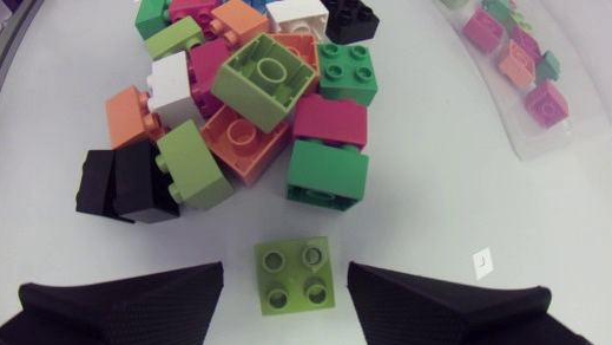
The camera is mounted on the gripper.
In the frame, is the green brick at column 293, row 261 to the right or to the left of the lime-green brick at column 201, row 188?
Right
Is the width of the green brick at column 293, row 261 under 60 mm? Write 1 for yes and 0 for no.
1
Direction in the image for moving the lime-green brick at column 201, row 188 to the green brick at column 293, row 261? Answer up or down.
Down
